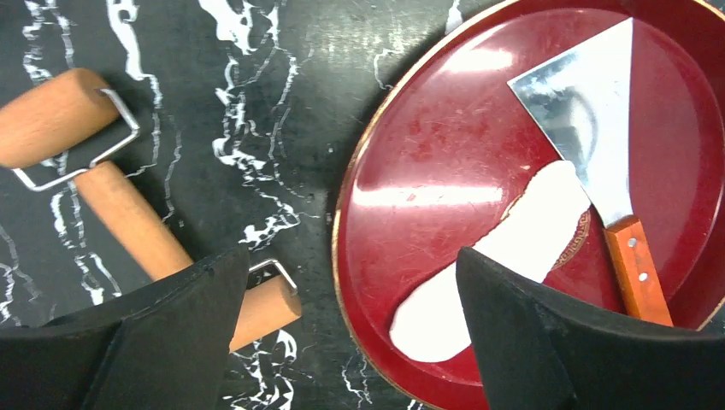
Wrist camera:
Suppose the rolling pin leans over sideways onto the dough. Which side of the rolling pin should be propped, left or right, camera's view?
=> right
When packing items in order from the camera's right side to its left side, would the gripper be packed before the rolling pin?
=> yes
If the dough were pushed to the right in the image, would it end up nearer the photo's centre?
=> no
Suppose the lens faces south horizontally: is the wooden handle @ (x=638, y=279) more to the west or east of the image centre?
=> west
Tapping the scraper on its right edge sends it which way, away from the centre or toward the centre of the image?
=> toward the centre
